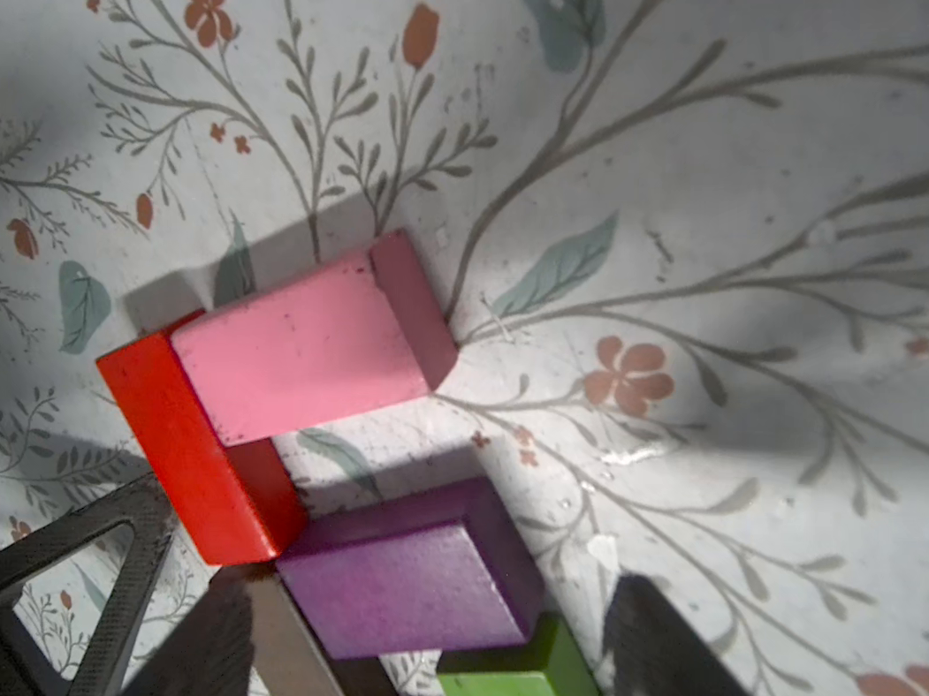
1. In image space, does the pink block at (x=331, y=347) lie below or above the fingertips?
above
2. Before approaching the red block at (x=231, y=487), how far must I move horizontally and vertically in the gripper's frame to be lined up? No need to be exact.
0.05 meters to the left, 0.02 meters down
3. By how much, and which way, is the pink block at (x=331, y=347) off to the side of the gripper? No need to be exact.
0.02 meters to the left
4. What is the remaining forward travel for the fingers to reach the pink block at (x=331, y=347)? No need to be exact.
about 0.04 meters
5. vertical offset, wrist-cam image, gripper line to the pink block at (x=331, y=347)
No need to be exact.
0.02 meters up
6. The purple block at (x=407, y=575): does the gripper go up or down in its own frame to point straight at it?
down
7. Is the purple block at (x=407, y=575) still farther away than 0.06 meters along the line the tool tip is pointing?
no
